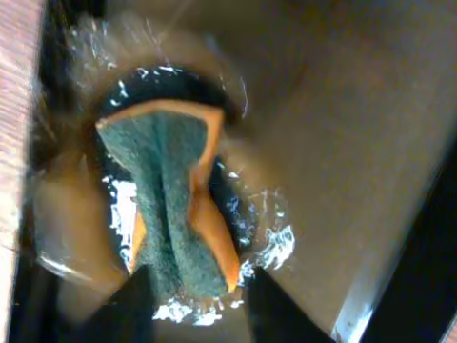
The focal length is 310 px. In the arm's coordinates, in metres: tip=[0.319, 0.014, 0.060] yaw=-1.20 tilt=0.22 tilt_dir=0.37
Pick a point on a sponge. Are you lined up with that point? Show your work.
Sponge: at (166, 181)
Spot straight below the gripper: (198, 205)
Gap right in the picture: about -0.014 m
Gap up in the picture: about 0.023 m
Picture right, in the arm's axes = (cos(yaw), sin(yaw)) = (cos(-1.20), sin(-1.20)) = (0.362, -0.932)
Picture up, in the arm's axes = (-sin(yaw), cos(yaw)) = (0.932, 0.362)
Move = gap right * picture right + gap up * picture up = -0.014 * (0.362, -0.932) + 0.023 * (0.932, 0.362) = (0.016, 0.021) m
New position = tip + move = (0.319, 0.014) + (0.016, 0.021) = (0.335, 0.035) m
Length of the move = sqrt(0.016^2 + 0.021^2) = 0.026 m
Lined up (within 0.02 m)? 0.026 >= 0.02, so no
